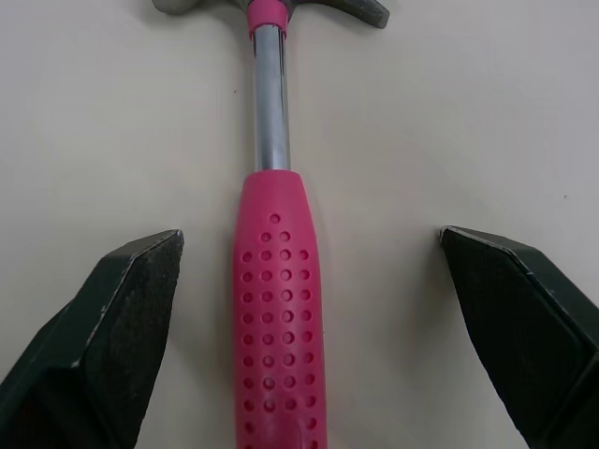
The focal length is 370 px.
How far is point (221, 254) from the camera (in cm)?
9.5
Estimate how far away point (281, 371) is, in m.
0.08
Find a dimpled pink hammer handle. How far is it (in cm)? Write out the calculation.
Position in the image: (277, 315)
Edge pixels: (233, 311), (320, 308)
Apparent size = √((320 - 233)² + (311 - 308)²) = 87 px
True size ≈ 2.0 cm
Depth = focal length × true size / apparent size = 370 × 2.0 / 87 = 8.5 cm
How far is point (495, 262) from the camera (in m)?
0.07
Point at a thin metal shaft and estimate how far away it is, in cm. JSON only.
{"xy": [271, 126], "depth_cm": 9.7}
